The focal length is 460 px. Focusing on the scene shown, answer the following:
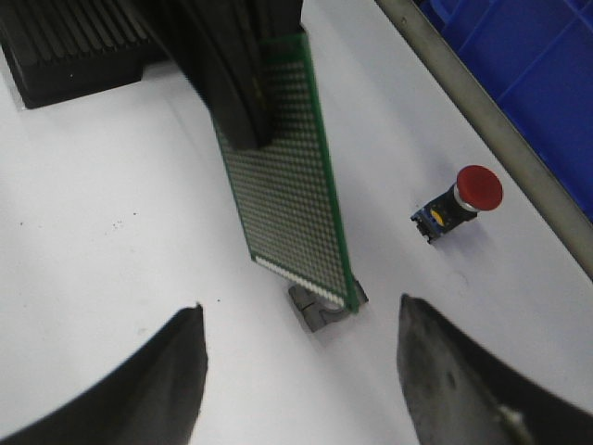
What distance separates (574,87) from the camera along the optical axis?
15.03 inches

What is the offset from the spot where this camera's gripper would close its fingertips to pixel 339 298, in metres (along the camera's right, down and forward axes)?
(0.012, -0.004, 0.031)

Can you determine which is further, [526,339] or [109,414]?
[526,339]

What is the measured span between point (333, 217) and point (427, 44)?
16.60 inches

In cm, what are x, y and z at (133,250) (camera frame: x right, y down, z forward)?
(-11.8, 2.9, 33.8)

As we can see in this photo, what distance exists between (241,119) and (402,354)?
0.246 feet

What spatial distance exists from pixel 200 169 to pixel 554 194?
33.0cm

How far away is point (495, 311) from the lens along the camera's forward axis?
397 mm

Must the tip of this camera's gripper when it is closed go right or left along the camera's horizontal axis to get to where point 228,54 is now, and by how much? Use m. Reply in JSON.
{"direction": "left", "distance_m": 0.019}

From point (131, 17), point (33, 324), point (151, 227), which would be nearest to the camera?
point (33, 324)

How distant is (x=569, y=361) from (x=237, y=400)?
28.6 centimetres

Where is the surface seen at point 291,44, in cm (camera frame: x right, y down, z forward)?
(-0.1, -4.2, 11.4)

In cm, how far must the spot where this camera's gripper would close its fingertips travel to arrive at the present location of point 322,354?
23.9

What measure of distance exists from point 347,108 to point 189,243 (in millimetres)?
207

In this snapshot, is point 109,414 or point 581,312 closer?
point 109,414

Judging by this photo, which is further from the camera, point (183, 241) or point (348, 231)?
point (348, 231)

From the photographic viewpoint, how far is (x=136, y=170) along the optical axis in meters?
0.366

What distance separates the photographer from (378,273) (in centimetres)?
38.2

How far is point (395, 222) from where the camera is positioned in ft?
1.336

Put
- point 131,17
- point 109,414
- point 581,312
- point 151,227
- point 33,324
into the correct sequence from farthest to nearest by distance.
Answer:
1. point 581,312
2. point 131,17
3. point 151,227
4. point 33,324
5. point 109,414

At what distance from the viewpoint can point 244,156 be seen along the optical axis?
152 mm

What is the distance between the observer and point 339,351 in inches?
13.66

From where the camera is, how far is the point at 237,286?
0.347 m

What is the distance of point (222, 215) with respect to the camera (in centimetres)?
36.9

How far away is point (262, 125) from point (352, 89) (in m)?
0.354

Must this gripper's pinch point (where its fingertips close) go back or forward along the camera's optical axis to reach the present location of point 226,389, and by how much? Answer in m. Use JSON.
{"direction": "forward", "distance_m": 0.199}

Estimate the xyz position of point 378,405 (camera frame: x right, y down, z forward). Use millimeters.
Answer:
(62, 143, 338)
